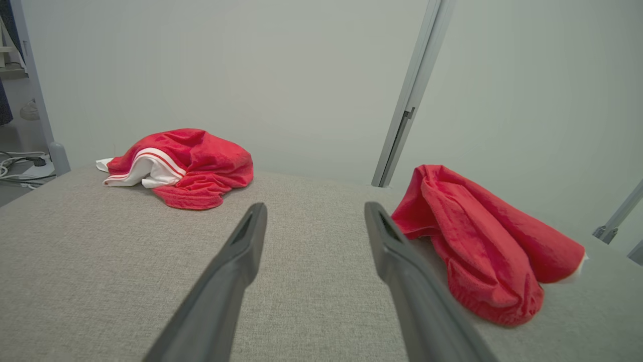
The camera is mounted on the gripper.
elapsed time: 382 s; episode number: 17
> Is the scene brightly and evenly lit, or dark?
Fairly bright and even
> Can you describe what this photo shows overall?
Two crumpled pieces of cloth lie apart on a grey, textured surface, with pale panels standing behind them. Two dark gripper fingers reach in from the bottom of the view, and some cables can be seen at the left edge.
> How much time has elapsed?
382 s
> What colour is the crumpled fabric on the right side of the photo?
The fabric on the right is red.
> From the camera, how far is the surface at column 256, row 111 (cm)? Roughly is fine. Reply in plain English.
About 70 cm from the camera.
> is the red garment at column 482, row 247 closer than 12 cm to the camera
no
